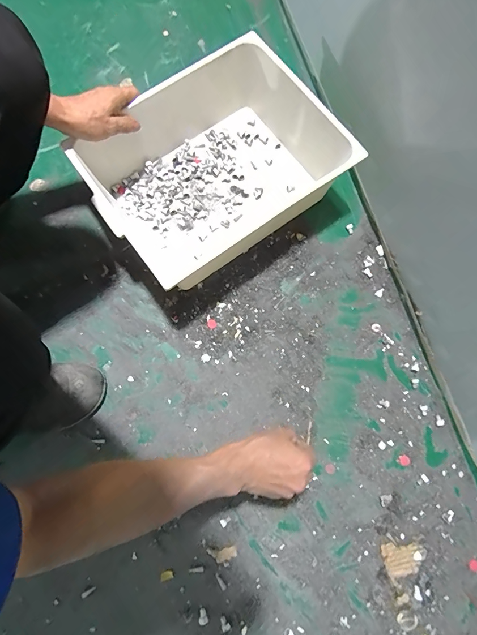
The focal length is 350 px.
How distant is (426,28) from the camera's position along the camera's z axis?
1.399ft

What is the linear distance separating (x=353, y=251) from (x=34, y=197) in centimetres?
56.7

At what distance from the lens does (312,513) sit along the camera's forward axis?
521mm

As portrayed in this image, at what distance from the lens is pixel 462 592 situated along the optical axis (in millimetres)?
503

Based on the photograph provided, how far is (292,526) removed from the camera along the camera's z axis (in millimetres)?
517

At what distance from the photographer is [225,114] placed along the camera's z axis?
656mm

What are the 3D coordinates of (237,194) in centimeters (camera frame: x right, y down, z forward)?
(-0.3, -21.8, 61.6)

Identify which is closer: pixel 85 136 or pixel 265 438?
pixel 265 438

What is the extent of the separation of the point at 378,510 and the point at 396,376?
0.203 metres

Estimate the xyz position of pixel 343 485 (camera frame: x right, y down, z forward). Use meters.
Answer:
(0.160, 0.256, 0.531)

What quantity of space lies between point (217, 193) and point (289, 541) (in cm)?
57.0

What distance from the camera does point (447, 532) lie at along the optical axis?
0.519 m

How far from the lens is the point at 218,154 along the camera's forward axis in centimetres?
63.2

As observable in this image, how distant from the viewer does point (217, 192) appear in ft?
2.018

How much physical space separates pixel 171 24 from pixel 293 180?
420 mm

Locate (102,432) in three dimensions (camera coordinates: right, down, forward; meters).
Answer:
(-0.210, 0.178, 0.537)

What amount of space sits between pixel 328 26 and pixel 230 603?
0.897 m

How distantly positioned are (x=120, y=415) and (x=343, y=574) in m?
0.402

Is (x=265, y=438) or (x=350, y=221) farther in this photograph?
(x=350, y=221)

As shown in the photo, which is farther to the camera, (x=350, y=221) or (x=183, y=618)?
(x=350, y=221)

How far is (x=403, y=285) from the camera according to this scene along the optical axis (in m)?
0.571
